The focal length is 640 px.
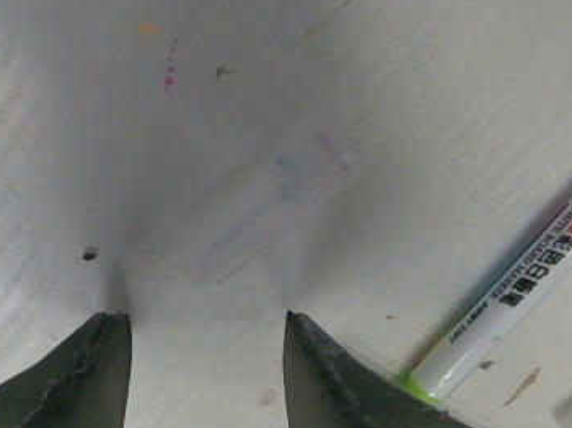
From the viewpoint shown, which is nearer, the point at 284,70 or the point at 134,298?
the point at 284,70

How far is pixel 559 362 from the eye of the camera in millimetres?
184

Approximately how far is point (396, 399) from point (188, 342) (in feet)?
0.249

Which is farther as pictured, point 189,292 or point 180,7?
point 189,292

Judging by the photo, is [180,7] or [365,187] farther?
[365,187]

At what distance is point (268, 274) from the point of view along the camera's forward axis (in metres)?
0.151

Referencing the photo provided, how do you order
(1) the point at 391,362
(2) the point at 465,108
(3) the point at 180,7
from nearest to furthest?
(3) the point at 180,7 < (2) the point at 465,108 < (1) the point at 391,362

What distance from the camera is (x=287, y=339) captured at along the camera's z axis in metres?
0.138

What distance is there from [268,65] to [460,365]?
0.295 feet

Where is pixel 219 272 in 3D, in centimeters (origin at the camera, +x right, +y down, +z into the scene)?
(-1.6, 1.4, 14.8)

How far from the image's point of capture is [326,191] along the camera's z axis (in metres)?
0.142

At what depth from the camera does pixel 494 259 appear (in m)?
0.160

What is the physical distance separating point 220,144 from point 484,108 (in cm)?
5.5

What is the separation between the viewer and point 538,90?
0.455ft

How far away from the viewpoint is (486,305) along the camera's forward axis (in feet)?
0.523

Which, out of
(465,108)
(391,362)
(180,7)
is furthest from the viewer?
(391,362)

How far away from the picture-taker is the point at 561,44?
0.440 ft

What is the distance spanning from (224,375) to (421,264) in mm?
57

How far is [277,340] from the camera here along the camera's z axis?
6.39 inches

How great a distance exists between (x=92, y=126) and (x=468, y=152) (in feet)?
0.261

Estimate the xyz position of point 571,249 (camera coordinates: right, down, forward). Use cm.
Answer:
(6.3, 0.8, 15.0)

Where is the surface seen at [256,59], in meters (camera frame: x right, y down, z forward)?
(-0.006, -0.029, 0.124)
